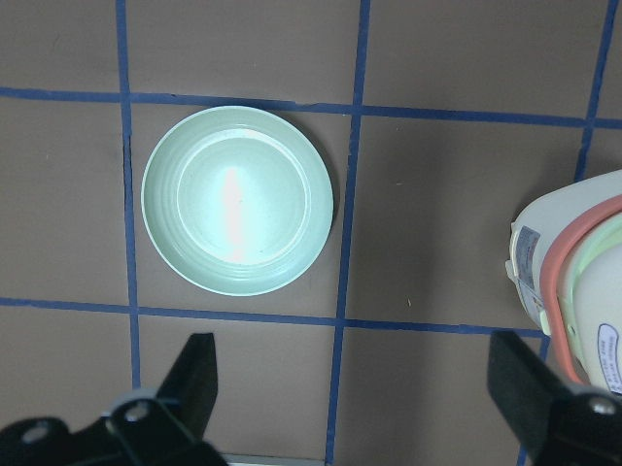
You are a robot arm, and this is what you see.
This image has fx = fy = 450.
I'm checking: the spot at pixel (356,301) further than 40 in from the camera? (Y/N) N
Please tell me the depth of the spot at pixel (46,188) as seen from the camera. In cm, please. Around 49.3 cm
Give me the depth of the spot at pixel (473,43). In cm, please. Around 45.9 cm
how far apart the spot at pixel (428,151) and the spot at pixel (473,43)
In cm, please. Around 11.7 cm
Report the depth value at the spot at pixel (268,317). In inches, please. Around 20.3 in
